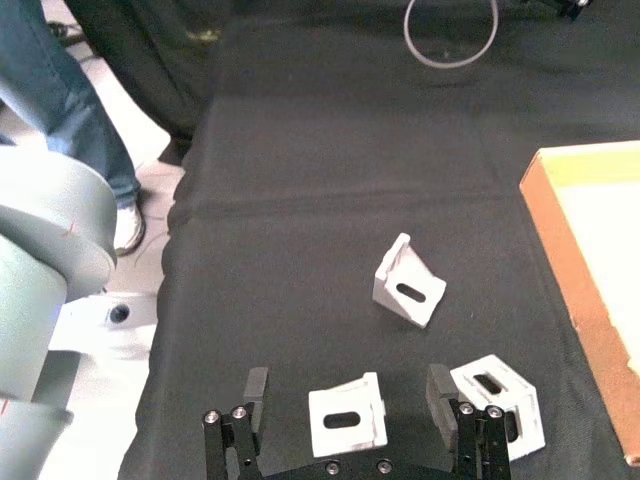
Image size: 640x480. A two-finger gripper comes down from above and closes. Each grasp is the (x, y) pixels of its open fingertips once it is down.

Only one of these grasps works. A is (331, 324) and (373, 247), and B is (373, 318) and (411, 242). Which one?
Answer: B

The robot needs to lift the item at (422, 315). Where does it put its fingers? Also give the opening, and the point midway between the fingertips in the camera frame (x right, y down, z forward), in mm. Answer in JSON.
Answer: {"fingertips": [[378, 315], [424, 254]], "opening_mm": 56, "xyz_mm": [56, 29, 266]}

